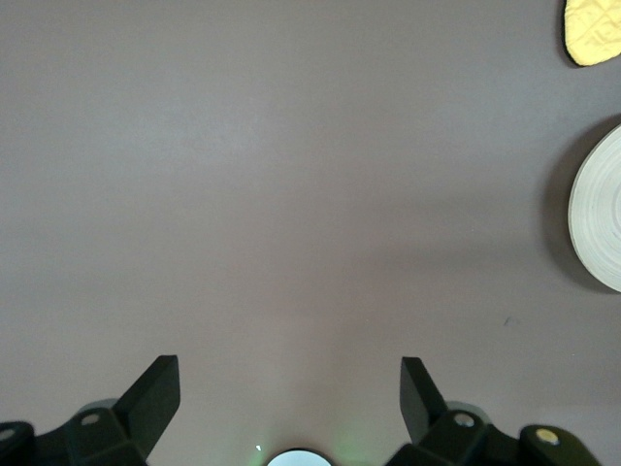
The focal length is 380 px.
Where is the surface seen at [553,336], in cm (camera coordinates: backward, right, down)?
(-66.1, 42.5, 17.6)

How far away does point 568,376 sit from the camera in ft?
2.21

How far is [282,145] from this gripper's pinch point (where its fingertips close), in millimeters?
491

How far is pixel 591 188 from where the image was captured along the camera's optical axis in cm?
58.3

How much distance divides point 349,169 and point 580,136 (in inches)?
14.59

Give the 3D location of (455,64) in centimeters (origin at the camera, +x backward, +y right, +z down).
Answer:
(-57.6, 21.9, -26.6)

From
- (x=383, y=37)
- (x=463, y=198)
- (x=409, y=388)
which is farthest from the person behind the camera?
(x=463, y=198)

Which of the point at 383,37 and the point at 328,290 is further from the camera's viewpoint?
the point at 328,290

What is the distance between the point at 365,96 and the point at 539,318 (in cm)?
48.7

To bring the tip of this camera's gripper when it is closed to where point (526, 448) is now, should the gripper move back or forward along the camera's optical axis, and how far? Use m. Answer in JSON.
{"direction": "back", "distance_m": 0.070}

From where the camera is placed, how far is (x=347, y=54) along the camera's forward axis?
22.70 inches

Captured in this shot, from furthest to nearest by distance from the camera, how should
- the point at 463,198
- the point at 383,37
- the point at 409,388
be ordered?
the point at 463,198
the point at 383,37
the point at 409,388

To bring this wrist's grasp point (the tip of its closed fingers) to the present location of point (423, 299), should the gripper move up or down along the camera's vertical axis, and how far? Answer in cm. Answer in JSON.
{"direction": "down", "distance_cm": 4.6}

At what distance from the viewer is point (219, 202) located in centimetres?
62.8

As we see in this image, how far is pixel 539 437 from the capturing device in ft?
0.32

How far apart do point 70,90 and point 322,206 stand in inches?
17.57

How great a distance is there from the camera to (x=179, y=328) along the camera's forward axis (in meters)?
0.68

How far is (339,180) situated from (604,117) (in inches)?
16.82

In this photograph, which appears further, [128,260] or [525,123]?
[128,260]

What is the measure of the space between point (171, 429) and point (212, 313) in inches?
10.20

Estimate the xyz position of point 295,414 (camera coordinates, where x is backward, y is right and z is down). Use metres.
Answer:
(-0.704, -0.034, 0.332)

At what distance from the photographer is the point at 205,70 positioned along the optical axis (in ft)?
1.93

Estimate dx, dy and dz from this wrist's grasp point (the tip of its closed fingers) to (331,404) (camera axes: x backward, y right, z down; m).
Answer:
(-0.534, 0.043, 0.249)

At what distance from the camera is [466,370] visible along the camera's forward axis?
67.8 cm

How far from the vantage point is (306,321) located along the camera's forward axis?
66.6 centimetres

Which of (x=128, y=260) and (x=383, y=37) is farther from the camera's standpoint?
(x=128, y=260)

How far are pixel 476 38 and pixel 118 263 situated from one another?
0.69 metres
